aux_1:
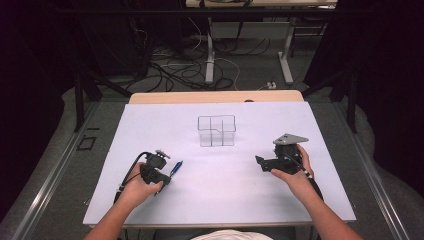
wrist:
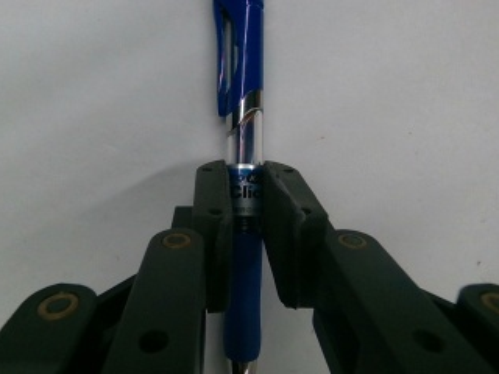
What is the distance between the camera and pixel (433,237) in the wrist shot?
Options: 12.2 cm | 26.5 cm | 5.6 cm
12.2 cm
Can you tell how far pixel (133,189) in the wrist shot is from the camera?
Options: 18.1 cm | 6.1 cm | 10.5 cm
10.5 cm
